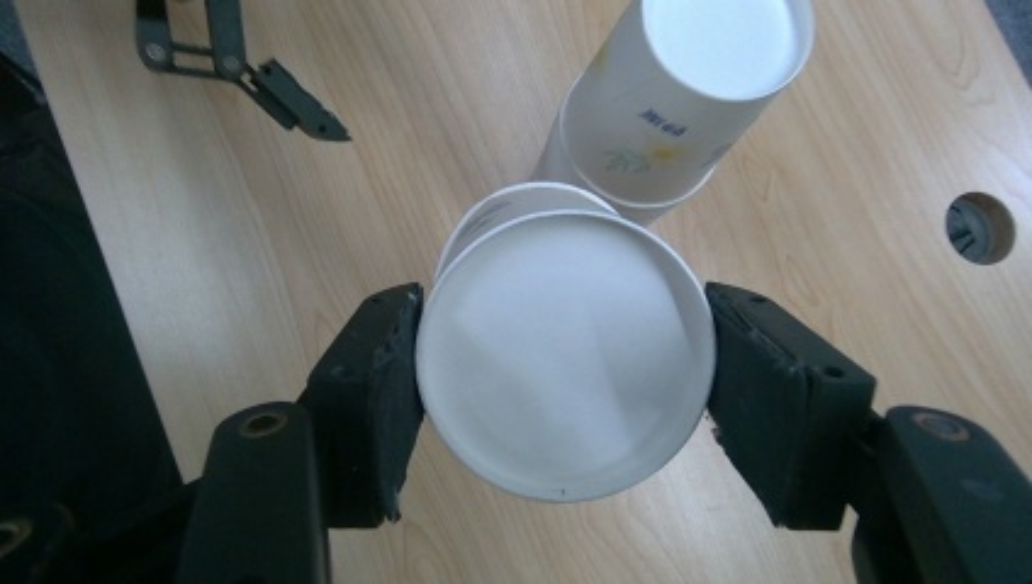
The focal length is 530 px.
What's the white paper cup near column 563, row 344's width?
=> 4.9 cm
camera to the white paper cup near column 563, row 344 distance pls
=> 8.9 cm
